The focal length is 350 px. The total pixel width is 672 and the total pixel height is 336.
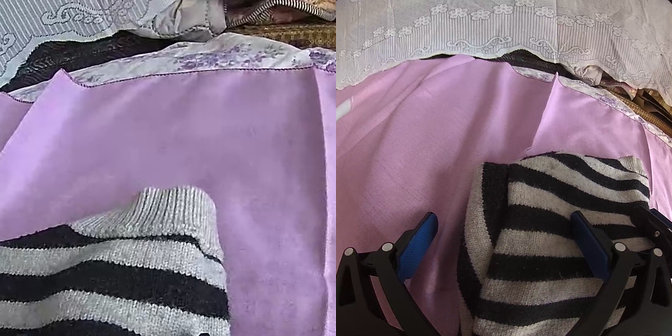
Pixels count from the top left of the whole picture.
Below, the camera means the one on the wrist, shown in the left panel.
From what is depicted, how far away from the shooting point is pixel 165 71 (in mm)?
319

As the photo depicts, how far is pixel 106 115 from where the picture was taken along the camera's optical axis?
287 mm

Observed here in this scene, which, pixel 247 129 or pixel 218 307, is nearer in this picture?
pixel 218 307

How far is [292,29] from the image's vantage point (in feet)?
1.303

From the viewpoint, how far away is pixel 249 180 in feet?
0.654

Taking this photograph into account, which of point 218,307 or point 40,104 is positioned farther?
point 40,104

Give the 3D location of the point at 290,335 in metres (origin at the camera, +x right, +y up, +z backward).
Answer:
(0.049, -0.059, -0.113)

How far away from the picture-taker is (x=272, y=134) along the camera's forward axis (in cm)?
22.1

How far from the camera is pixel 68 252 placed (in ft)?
0.463

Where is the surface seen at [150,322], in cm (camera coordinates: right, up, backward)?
(-0.5, -4.8, -10.0)

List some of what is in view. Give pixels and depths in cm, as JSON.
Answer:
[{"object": "striped sweater", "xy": [59, 312], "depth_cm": 10.3}]

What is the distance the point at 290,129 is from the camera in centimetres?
21.9

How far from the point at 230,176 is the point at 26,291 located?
0.131m

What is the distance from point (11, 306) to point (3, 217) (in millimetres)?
110

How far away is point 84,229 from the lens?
0.495 ft

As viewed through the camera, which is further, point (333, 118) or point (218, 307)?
point (333, 118)

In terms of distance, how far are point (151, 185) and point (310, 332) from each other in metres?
0.132

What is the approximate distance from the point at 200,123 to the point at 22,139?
0.140 meters
